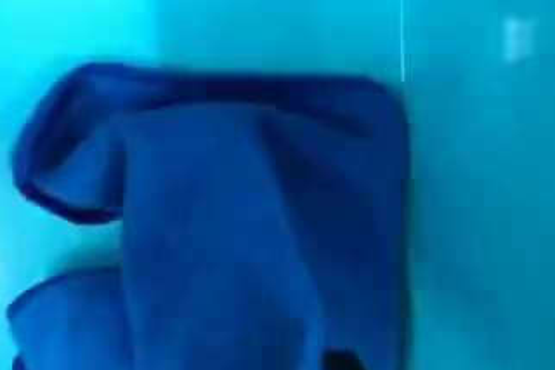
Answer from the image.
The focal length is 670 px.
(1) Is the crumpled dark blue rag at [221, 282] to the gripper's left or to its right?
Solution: right
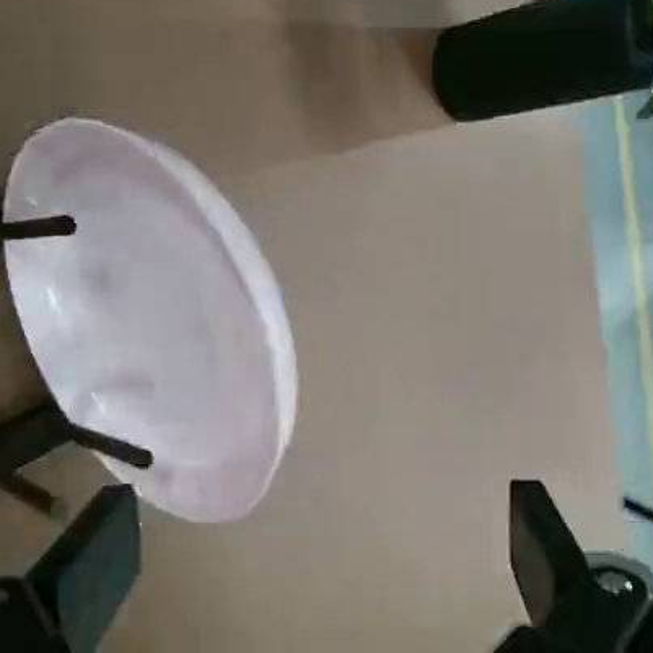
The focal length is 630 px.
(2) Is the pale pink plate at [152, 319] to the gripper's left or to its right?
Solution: left
